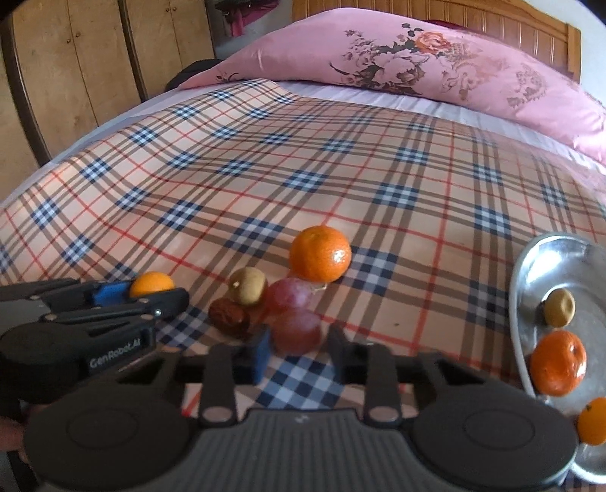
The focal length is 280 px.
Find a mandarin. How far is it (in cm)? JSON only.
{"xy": [320, 259], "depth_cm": 18.3}
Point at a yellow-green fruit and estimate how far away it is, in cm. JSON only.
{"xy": [248, 290], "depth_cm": 17.6}
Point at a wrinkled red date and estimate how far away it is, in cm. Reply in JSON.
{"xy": [230, 317], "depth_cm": 17.2}
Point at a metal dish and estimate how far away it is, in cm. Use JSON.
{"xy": [530, 273], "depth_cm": 16.0}
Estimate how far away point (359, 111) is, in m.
0.45
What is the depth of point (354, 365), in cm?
9.2
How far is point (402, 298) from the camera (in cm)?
18.3
